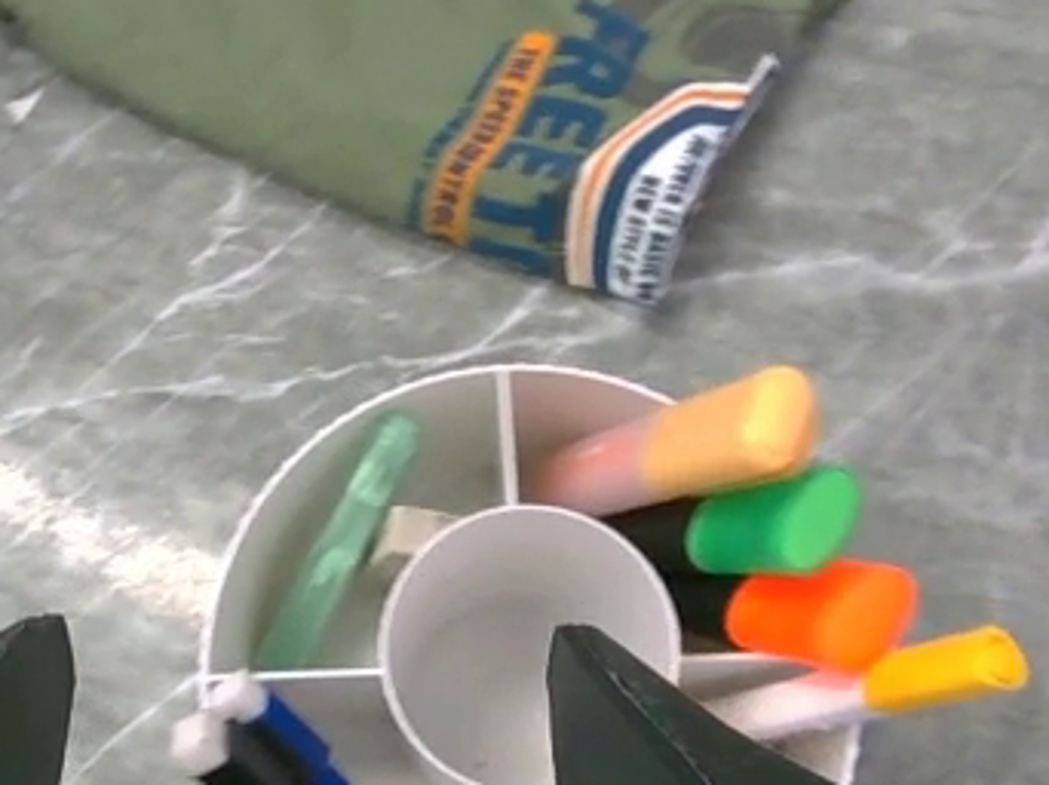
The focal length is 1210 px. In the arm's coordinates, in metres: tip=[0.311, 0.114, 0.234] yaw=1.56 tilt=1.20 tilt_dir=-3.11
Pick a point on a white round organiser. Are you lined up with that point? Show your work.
White round organiser: pixel (495, 421)
Spot straight below the gripper: (395, 772)
Gap right in the image ≈ 0.027 m
Gap up in the image ≈ 0.088 m
Image right, in the arm's axes = (cos(yaw), sin(yaw)) = (cos(1.56), sin(1.56)) = (0.011, 1.000)
Image up, in the arm's axes = (-sin(yaw), cos(yaw)) = (-1.000, 0.011)
Move = gap right * image right + gap up * image up = 0.027 * (0.011, 1.000) + 0.088 * (-1.000, 0.011) = (-0.088, 0.028) m
New position = tip + move = (0.311, 0.114) + (-0.088, 0.028) = (0.223, 0.142) m
Distance to move = sqrt((-0.088)^2 + 0.028^2) = 0.092 m
Lined up (within 0.02 m)? 0.092 >= 0.02, so no
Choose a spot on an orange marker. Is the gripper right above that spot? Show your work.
Orange marker: pixel (746, 430)
Spot straight below the gripper: (395, 772)
Gap right in the image ≈ 0.075 m
Gap up in the image ≈ 0.059 m
Image right, in the arm's axes = (cos(yaw), sin(yaw)) = (cos(1.56), sin(1.56)) = (0.011, 1.000)
Image up, in the arm's axes = (-sin(yaw), cos(yaw)) = (-1.000, 0.011)
Move = gap right * image right + gap up * image up = 0.075 * (0.011, 1.000) + 0.059 * (-1.000, 0.011) = (-0.058, 0.076) m
New position = tip + move = (0.311, 0.114) + (-0.058, 0.076) = (0.253, 0.190) m
Distance to move = sqrt((-0.058)^2 + 0.076^2) = 0.096 m
Lined up (within 0.02 m)? 0.096 >= 0.02, so no
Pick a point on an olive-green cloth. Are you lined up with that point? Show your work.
Olive-green cloth: pixel (489, 7)
Spot straight below the gripper: (395, 772)
Gap right in the image ≈ 0.031 m
Gap up in the image ≈ 0.264 m
Image right, in the arm's axes = (cos(yaw), sin(yaw)) = (cos(1.56), sin(1.56)) = (0.011, 1.000)
Image up, in the arm's axes = (-sin(yaw), cos(yaw)) = (-1.000, 0.011)
Move = gap right * image right + gap up * image up = 0.031 * (0.011, 1.000) + 0.264 * (-1.000, 0.011) = (-0.264, 0.034) m
New position = tip + move = (0.311, 0.114) + (-0.264, 0.034) = (0.047, 0.148) m
Distance to move = sqrt((-0.264)^2 + 0.034^2) = 0.266 m
Lined up (within 0.02 m)? 0.266 >= 0.02, so no
